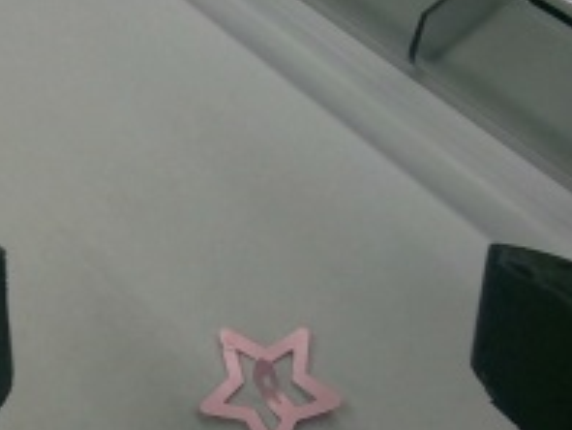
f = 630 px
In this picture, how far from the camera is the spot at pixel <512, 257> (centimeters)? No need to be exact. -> Somewhere near 9 cm.
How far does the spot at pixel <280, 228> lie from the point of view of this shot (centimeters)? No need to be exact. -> I'd say 16 cm.
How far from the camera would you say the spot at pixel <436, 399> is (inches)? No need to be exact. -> Roughly 6 in.
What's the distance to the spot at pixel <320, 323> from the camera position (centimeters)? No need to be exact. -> Approximately 15 cm.
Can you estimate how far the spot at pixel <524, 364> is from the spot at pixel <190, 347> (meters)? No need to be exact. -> Somewhere around 0.08 m.
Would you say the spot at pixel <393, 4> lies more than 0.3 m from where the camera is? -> No.
